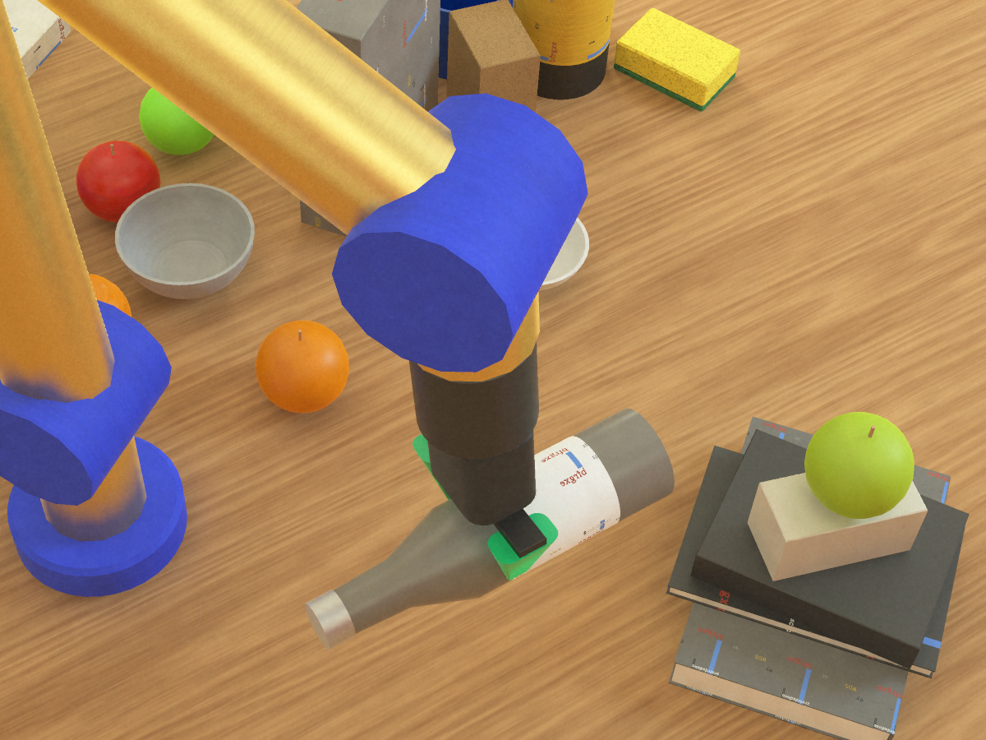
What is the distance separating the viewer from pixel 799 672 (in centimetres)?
112.0

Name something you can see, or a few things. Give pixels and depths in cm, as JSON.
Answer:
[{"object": "box", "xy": [822, 533], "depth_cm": 108.4}, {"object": "bottle", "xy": [459, 551], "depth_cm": 97.2}]

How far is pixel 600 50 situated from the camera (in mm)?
1471

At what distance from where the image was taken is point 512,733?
43.94 inches

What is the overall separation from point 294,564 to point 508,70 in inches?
18.07

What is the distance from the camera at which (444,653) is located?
1.150 metres

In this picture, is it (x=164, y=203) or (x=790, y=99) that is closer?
(x=164, y=203)

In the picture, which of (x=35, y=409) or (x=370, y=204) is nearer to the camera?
(x=370, y=204)

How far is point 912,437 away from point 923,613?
20.9cm

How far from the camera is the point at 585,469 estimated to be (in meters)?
1.001

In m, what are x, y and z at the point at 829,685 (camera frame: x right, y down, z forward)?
(0.223, 0.209, 1.115)

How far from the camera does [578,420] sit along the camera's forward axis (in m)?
1.278

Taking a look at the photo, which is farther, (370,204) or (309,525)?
(309,525)

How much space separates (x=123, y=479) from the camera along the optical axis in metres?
1.122

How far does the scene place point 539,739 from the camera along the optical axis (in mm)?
1114

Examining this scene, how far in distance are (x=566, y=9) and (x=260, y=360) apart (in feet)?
1.367

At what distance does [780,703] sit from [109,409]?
47.8cm

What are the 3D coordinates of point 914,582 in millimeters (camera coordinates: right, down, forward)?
(282, 142, 1122)
